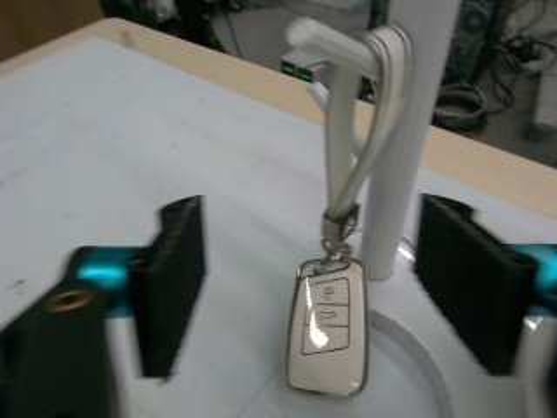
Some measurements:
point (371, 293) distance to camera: 21.0 centimetres
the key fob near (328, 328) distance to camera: 18.8 centimetres
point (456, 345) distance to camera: 18.7 centimetres
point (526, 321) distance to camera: 8.0 centimetres
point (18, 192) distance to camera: 30.2 centimetres
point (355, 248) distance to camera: 23.0 centimetres
